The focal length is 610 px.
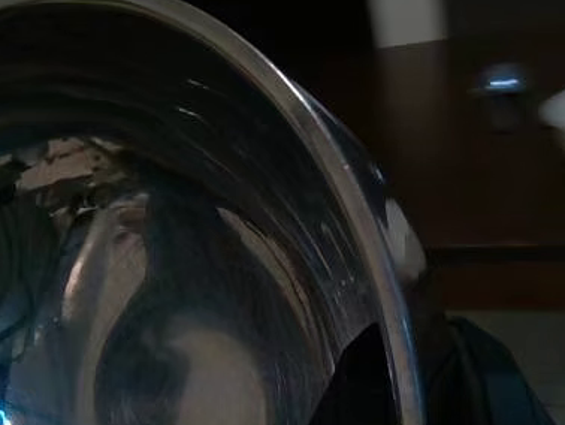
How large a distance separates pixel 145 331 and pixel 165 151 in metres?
0.04

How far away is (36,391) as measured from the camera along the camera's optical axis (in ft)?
0.50

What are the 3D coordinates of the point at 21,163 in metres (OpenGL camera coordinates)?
(-0.062, 0.011, -0.152)

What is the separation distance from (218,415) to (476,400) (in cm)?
6.8

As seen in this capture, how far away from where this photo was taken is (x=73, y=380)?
0.15 metres

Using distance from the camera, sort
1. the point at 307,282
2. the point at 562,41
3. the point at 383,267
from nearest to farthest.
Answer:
the point at 383,267 < the point at 307,282 < the point at 562,41

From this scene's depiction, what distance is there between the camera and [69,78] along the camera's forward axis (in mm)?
131

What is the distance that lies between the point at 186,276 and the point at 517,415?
83 millimetres

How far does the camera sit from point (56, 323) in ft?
0.50

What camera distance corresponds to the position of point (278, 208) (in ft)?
0.39

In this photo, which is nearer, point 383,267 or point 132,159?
point 383,267

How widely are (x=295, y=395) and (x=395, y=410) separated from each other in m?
0.05

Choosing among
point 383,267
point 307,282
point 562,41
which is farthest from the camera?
point 562,41

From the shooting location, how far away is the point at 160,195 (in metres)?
0.14

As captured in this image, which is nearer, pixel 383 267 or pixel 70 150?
pixel 383 267

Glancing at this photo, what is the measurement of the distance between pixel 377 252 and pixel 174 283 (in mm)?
73

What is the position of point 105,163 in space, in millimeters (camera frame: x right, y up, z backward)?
(-40, 11, -146)

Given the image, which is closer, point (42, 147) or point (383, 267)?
point (383, 267)

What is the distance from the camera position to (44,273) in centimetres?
15.6

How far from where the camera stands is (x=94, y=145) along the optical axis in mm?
145

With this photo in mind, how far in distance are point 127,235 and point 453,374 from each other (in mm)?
92

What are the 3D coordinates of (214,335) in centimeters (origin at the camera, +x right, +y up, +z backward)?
(-1.4, -2.6, -12.9)

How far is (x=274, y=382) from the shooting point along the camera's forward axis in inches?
4.71
